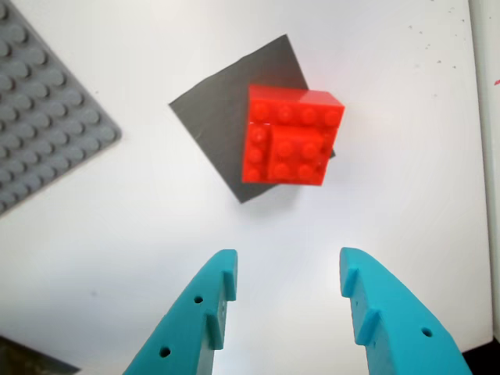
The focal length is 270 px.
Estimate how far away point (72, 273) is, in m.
0.141
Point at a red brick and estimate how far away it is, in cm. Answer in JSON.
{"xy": [291, 134], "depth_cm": 8.1}
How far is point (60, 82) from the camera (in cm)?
8.8
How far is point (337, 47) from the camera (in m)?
0.091
